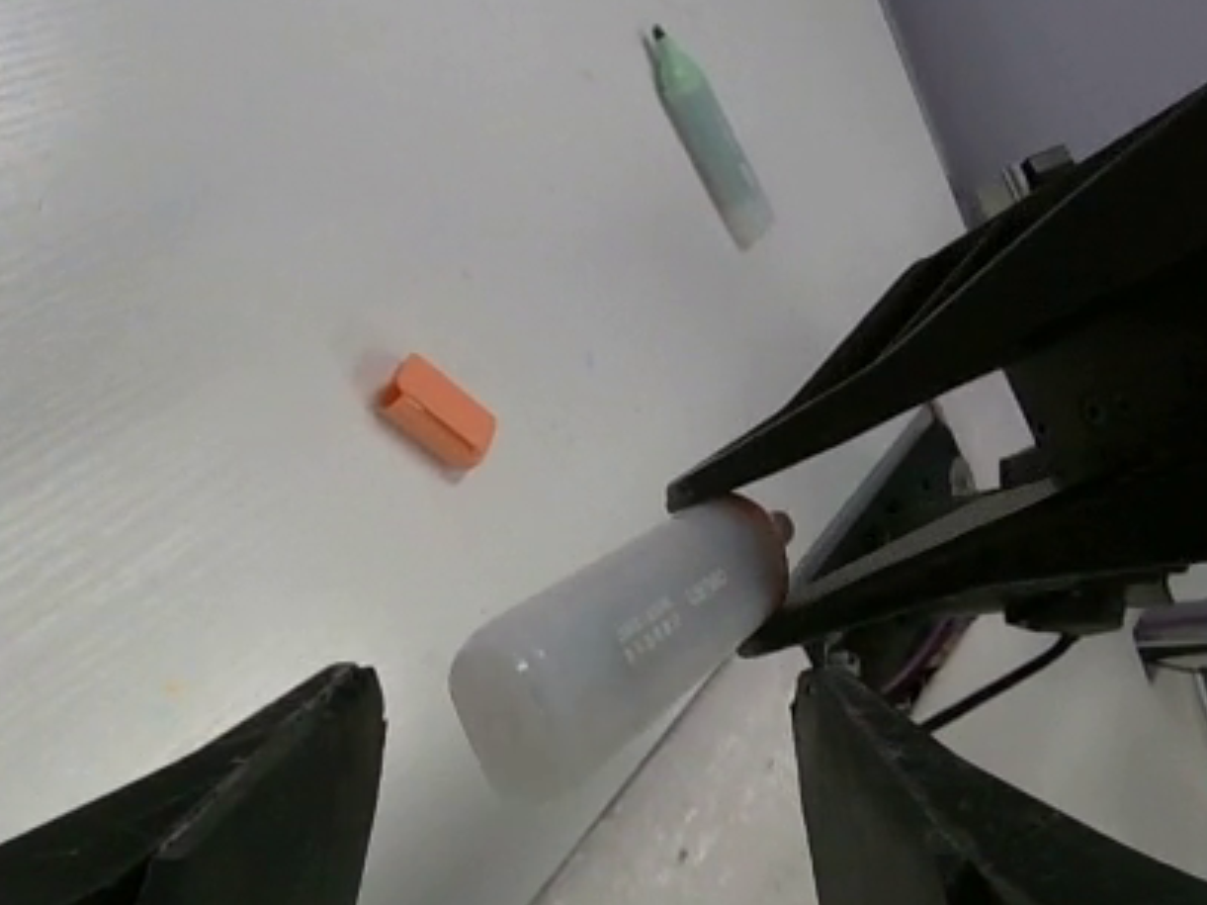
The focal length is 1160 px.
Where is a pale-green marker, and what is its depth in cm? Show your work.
Position in the image: (710, 132)
Endpoints: (652, 27), (758, 239)
Size in the image = √((758 − 652)² + (239 − 27)²) = 237 px
True size ≈ 10.6 cm
Depth = focal length × true size / size in the image = 1160 × 10.6 / 237 = 51.9 cm
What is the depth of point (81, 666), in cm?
30.6
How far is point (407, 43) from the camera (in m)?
0.413
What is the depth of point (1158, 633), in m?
0.867
